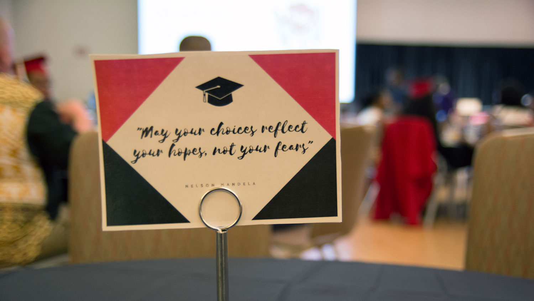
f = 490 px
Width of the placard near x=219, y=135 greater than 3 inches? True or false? true
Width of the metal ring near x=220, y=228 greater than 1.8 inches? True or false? false
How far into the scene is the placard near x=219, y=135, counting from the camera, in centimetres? 35.4 centimetres
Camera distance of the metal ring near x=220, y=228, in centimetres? 35.3 centimetres
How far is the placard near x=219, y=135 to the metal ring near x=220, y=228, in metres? 0.067 metres
